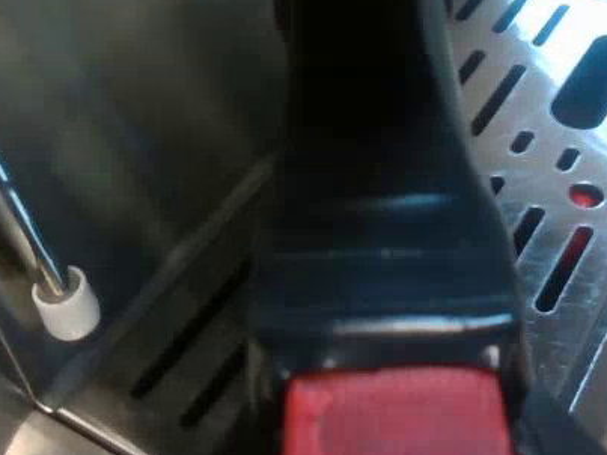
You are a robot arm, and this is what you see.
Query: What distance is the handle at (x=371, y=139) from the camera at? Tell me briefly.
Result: The handle at (x=371, y=139) sits 4.0 in from the camera.
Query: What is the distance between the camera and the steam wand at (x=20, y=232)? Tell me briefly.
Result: The steam wand at (x=20, y=232) is at a depth of 8.0 in.
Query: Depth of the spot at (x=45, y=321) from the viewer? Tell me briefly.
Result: The distance from the camera to the spot at (x=45, y=321) is 8.7 in.
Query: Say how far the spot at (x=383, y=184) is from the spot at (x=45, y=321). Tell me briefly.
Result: As the crow flies, the spot at (x=383, y=184) to the spot at (x=45, y=321) is 5.7 in.
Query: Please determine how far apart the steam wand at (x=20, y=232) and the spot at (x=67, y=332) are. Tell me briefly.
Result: The straight-line distance between the steam wand at (x=20, y=232) and the spot at (x=67, y=332) is 1.3 in.
